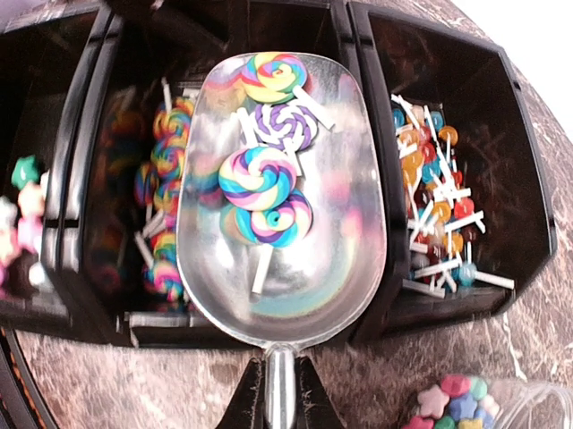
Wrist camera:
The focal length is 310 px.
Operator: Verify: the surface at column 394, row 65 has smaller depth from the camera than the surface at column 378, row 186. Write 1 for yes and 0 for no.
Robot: 0
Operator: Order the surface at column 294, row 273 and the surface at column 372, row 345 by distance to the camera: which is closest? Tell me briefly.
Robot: The surface at column 294, row 273, by the look of it.
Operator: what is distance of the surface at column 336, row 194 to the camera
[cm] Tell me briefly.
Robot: About 10.7 centimeters.
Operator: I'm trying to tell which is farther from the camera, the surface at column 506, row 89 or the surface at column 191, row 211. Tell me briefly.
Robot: The surface at column 506, row 89, by depth.
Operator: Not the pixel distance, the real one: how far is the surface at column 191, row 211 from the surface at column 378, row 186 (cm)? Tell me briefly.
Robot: Roughly 6.1 centimeters.
